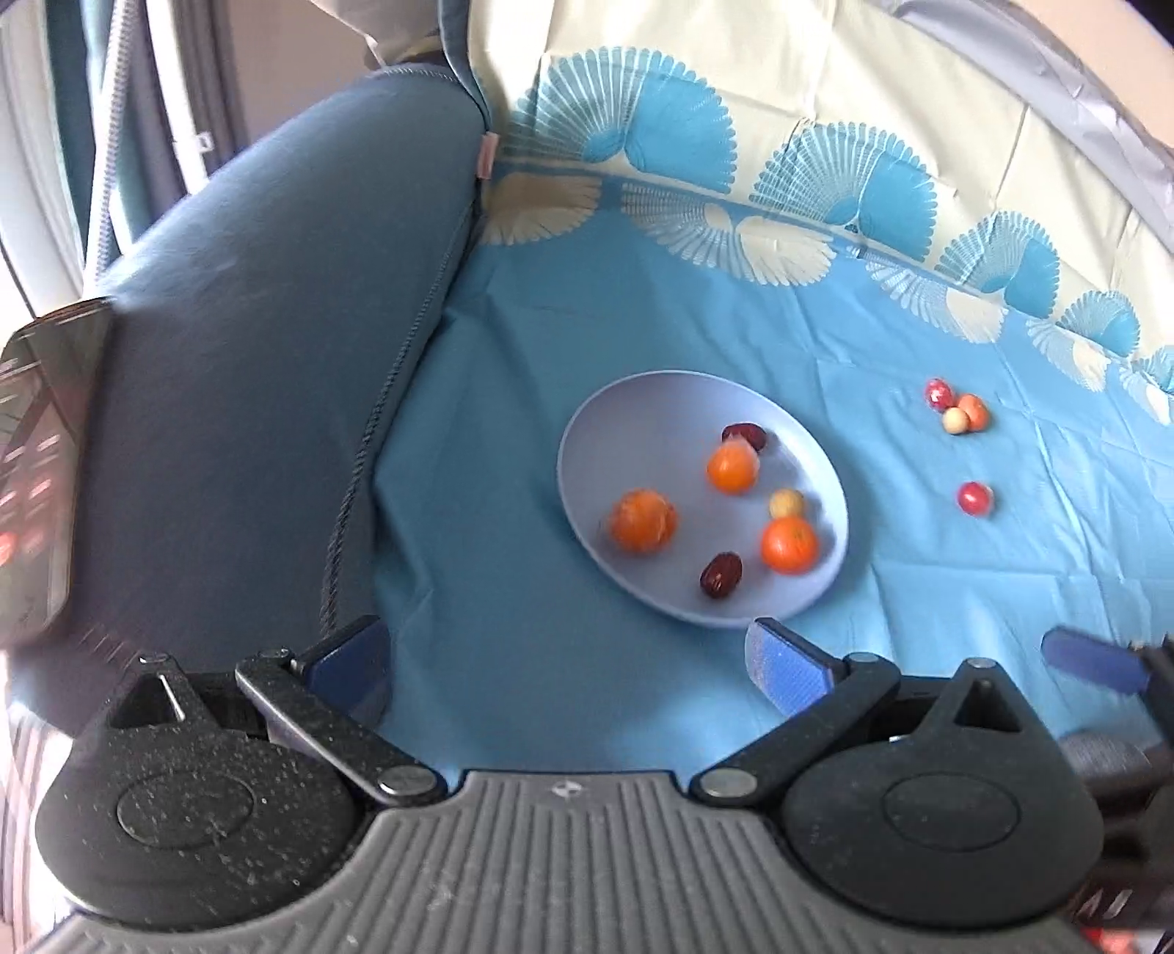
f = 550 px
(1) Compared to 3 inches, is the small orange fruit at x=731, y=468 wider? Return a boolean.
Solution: False
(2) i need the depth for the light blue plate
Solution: Approx. 15.2 inches.
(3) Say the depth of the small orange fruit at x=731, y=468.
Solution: Approx. 14.0 inches.
